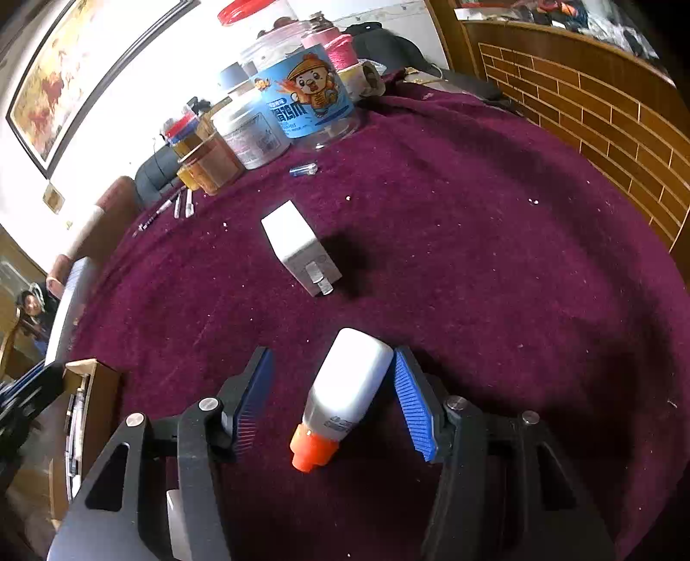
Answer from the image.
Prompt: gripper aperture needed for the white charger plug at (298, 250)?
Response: About 2.3 cm.

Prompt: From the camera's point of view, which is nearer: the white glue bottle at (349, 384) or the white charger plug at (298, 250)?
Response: The white glue bottle.

